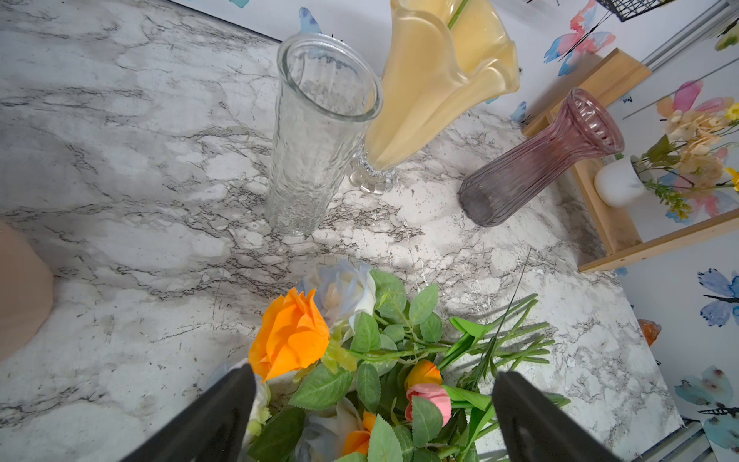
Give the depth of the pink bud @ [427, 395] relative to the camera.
0.238m
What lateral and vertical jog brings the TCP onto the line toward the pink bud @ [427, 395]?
Right by 0.050m and down by 0.142m
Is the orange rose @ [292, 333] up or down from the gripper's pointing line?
Down
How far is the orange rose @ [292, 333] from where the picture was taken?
0.190m
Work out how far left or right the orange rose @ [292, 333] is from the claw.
Left by 0.059m
